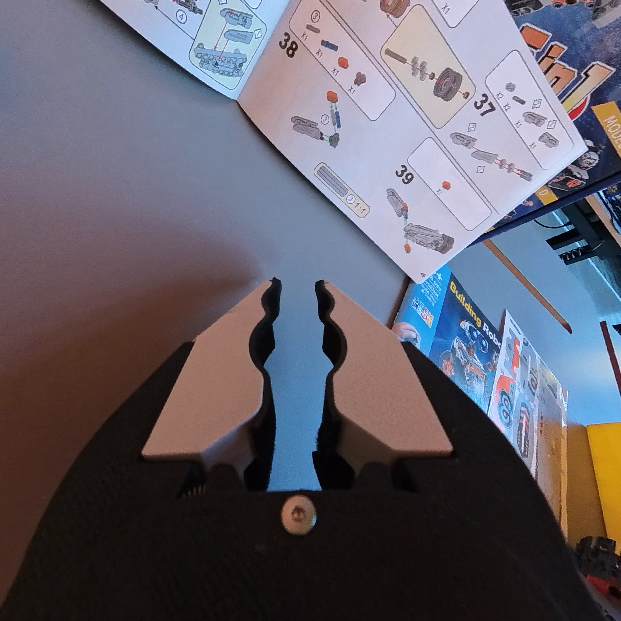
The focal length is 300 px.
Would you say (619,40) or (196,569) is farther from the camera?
(619,40)

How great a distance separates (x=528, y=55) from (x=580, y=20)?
0.022 meters

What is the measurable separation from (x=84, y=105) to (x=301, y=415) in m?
0.176

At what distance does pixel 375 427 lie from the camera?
6.9 centimetres

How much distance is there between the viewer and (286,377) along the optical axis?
15.0 centimetres

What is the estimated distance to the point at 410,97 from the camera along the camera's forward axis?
16.9cm

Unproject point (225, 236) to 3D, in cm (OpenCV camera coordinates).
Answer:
(-4.4, -3.9, 15.4)

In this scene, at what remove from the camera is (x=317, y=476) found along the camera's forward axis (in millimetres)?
143

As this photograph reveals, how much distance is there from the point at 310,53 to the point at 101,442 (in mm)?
202

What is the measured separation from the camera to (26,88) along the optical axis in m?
0.120

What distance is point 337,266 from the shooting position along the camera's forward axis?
0.196 m

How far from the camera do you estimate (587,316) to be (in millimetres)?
524

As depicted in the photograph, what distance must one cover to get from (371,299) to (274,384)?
9.7 cm

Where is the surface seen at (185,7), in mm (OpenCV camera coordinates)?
(-61, -149, 144)

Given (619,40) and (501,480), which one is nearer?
(501,480)

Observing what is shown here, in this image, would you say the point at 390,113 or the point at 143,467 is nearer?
the point at 143,467

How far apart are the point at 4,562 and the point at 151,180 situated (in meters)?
0.145

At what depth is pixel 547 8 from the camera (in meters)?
0.147

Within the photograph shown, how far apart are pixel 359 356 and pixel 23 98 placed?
0.168 meters

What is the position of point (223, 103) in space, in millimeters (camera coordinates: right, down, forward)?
(-54, -127, 181)

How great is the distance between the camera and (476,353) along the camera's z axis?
0.850ft
